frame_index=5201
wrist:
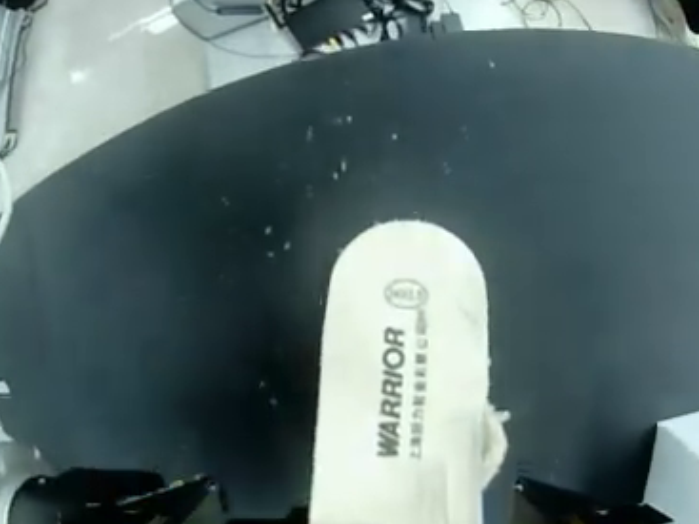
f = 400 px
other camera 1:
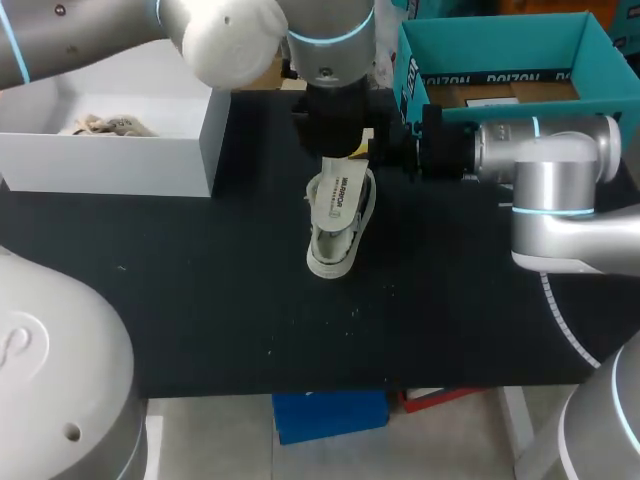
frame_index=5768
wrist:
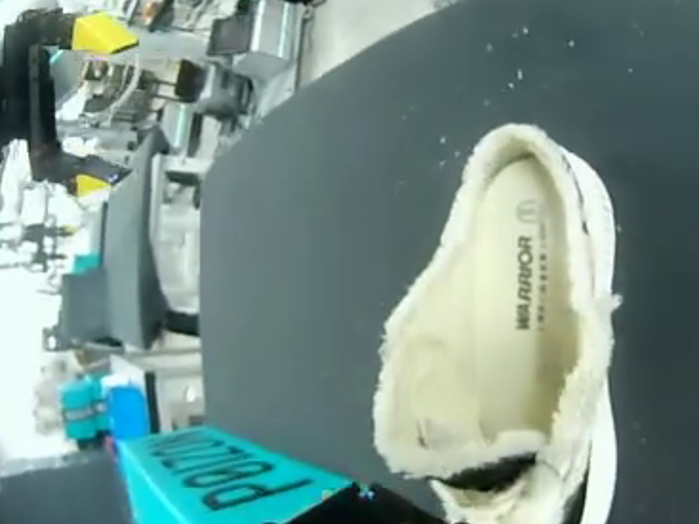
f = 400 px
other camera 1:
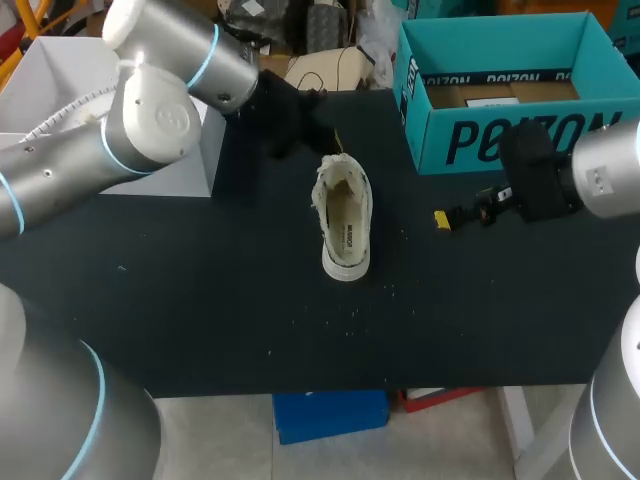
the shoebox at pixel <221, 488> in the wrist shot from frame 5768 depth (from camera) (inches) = 12.2
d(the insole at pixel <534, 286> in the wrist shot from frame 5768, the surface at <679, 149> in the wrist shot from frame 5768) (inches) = 4.6
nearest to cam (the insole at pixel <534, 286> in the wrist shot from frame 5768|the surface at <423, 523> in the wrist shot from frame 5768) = surface at <423, 523> in the wrist shot from frame 5768
